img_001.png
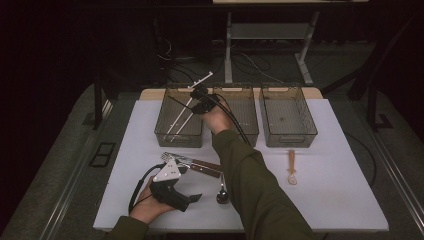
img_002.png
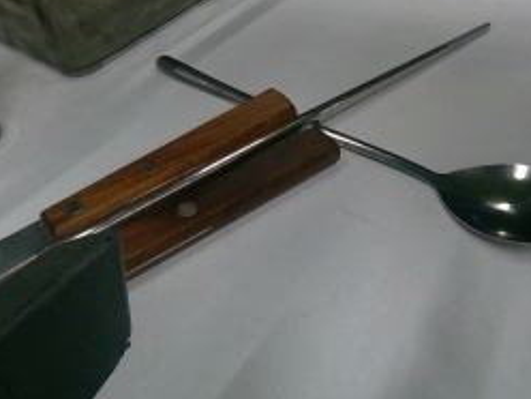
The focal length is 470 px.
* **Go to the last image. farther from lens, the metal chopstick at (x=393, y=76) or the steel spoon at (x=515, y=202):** The metal chopstick.
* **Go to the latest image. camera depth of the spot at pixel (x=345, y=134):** 19.1 cm.
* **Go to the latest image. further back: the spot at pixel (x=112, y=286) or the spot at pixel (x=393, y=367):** The spot at pixel (x=393, y=367).
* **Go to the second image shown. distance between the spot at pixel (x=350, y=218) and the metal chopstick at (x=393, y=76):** 8.8 cm.
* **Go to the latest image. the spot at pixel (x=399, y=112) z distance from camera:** 20.0 cm.
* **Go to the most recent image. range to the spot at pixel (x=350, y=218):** 16.3 cm.
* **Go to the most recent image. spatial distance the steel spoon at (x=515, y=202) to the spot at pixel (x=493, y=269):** 2.5 cm.
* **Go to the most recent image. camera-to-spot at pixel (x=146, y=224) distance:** 15.1 cm.
